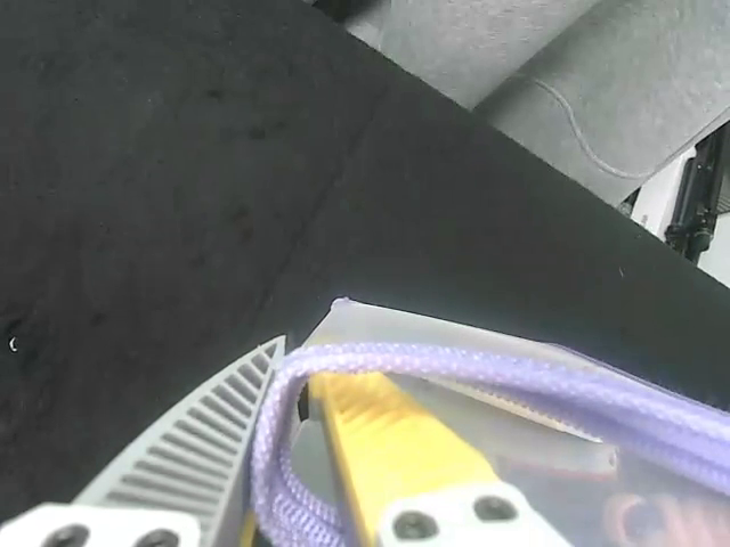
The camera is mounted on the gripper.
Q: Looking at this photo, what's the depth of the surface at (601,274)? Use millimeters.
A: 313 mm
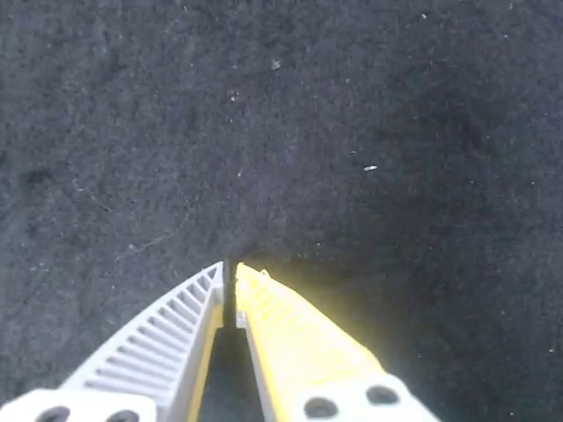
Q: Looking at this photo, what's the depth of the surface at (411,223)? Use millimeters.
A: 140 mm
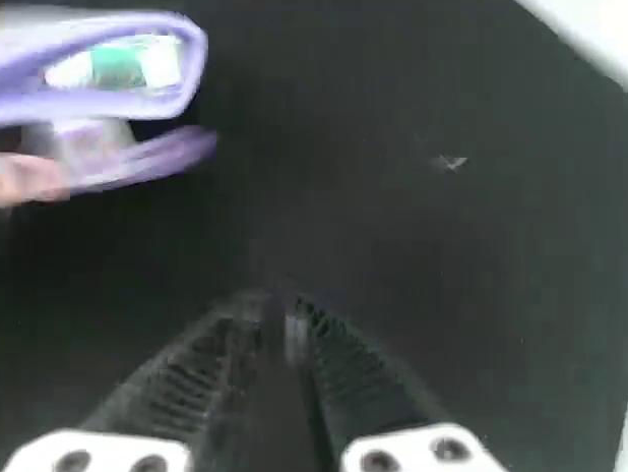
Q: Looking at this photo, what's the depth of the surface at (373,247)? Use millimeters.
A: 306 mm
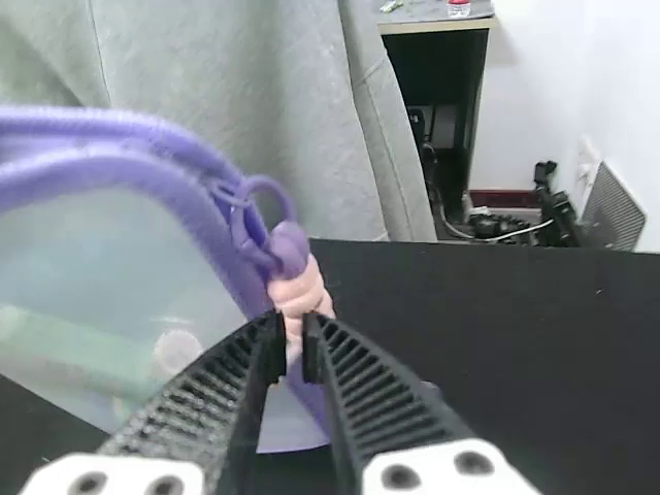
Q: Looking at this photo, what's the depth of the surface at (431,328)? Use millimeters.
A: 320 mm
